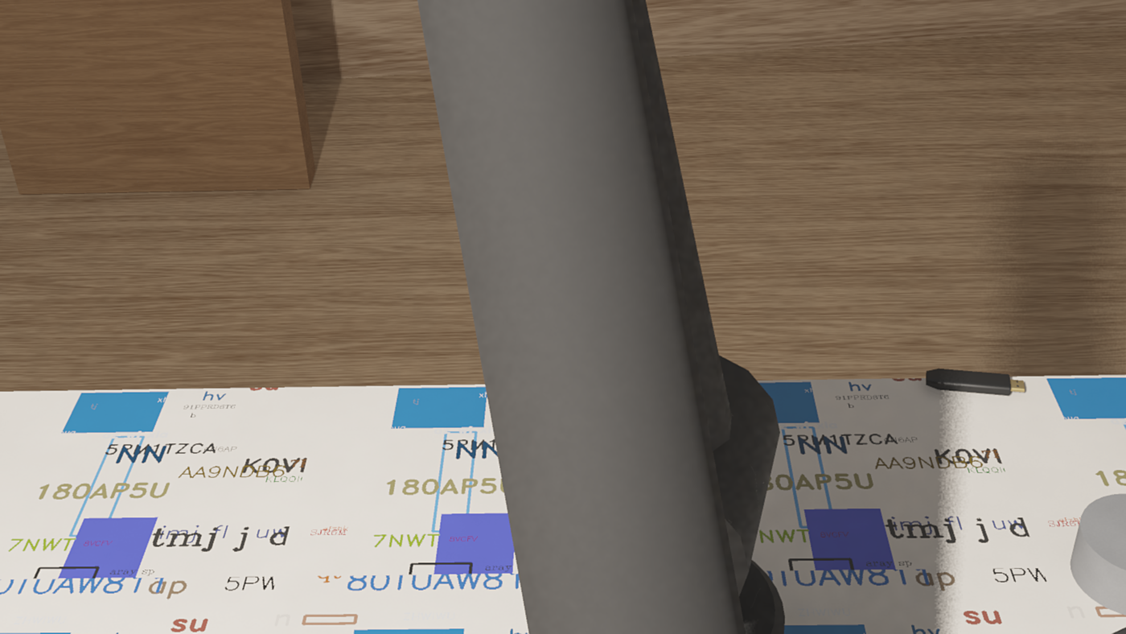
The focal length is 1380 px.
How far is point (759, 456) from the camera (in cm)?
48.7
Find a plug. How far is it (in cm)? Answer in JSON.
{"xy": [972, 381], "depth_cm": 69.2}
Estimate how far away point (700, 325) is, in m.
0.450
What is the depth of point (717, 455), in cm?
46.8
